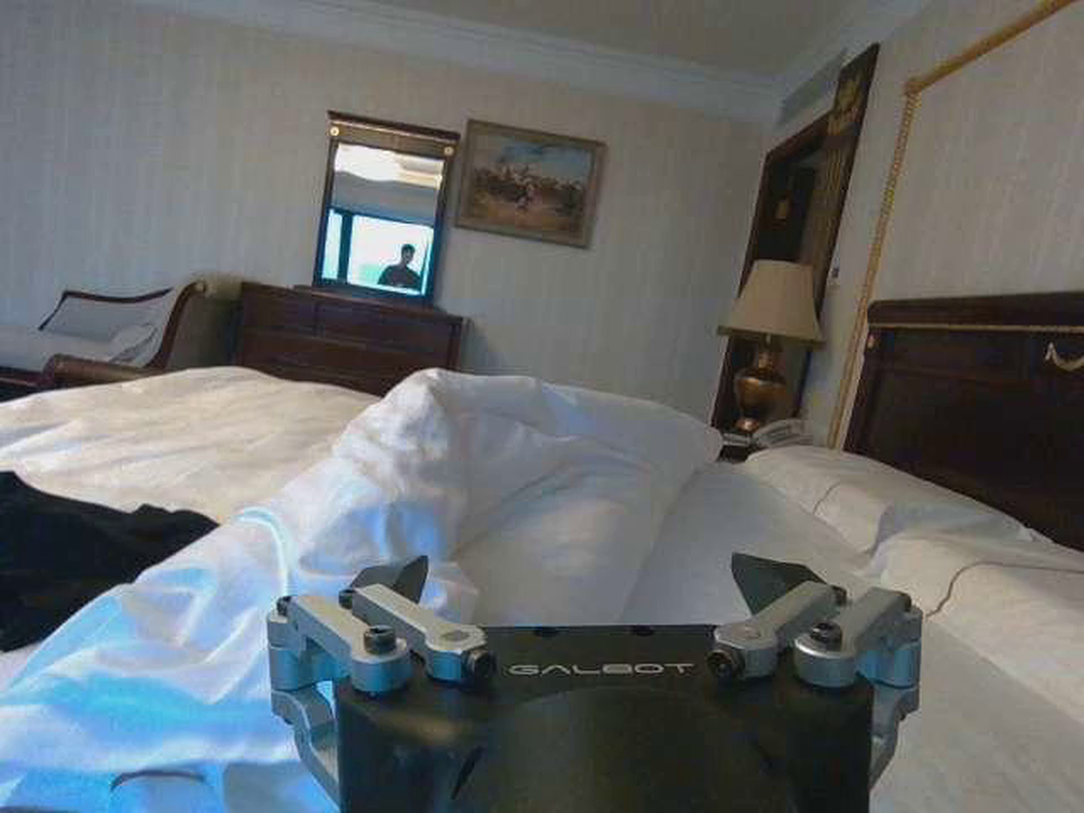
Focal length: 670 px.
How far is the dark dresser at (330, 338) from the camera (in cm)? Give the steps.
Physical span ~ 113.8 cm
Edge pixels: (240, 324), (456, 359)
Span in the image = sqrt((456 - 240)**2 + (359 - 324)**2) = 219 px
Depth = focal length * physical span / span in the image = 670 * 113.8 / 219 = 348.2 cm
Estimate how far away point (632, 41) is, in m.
3.613
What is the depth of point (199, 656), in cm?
39.5
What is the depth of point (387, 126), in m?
3.772
